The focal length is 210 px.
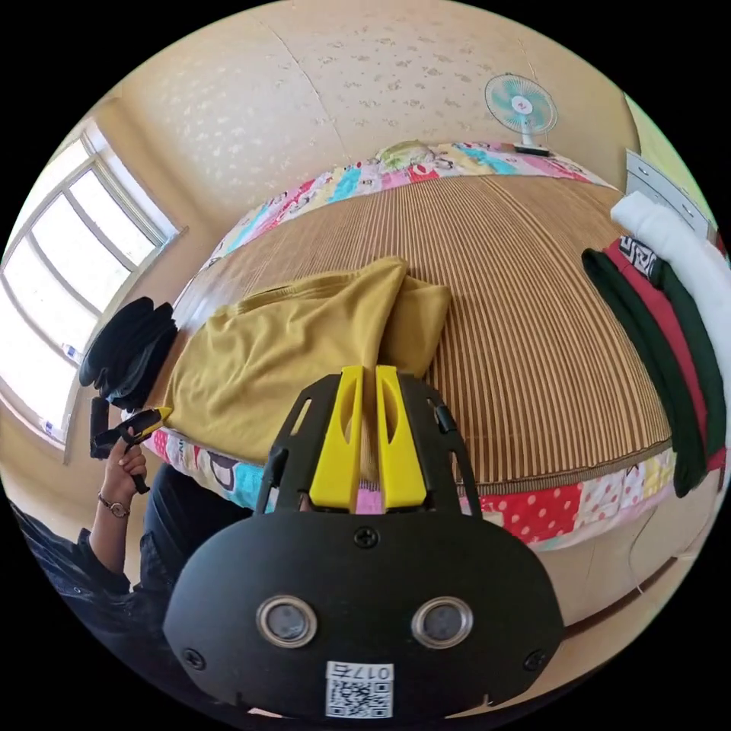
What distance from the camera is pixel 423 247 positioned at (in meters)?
0.397

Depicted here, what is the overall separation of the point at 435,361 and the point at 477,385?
0.063 meters

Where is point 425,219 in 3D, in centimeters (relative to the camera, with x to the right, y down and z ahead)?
(16.5, -39.7, 45.7)

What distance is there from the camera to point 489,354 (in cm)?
25.0

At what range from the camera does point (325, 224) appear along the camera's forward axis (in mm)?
638

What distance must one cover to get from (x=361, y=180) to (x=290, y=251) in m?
0.695

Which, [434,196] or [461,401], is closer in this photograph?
[461,401]

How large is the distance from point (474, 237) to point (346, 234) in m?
0.352

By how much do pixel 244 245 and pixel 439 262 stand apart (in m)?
1.050

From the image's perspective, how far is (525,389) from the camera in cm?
21.3

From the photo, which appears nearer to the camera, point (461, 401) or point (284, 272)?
point (461, 401)

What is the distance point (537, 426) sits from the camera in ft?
0.622

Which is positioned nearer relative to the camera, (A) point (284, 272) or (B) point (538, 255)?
(B) point (538, 255)

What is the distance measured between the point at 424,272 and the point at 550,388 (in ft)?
0.933

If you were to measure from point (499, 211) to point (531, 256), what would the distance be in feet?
0.707

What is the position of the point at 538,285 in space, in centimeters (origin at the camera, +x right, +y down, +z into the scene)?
(29.8, -14.7, 26.8)

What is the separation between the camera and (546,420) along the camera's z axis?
0.616ft

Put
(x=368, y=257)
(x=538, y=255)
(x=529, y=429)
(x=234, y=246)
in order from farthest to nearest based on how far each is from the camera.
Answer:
(x=234, y=246)
(x=368, y=257)
(x=538, y=255)
(x=529, y=429)

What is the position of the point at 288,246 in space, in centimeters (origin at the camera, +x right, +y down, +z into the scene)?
(-25.2, -43.9, 64.2)

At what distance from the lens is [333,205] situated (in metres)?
0.735

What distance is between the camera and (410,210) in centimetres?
50.6

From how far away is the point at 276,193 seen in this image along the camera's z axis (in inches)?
53.37

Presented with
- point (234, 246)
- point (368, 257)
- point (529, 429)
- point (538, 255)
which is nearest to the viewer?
point (529, 429)
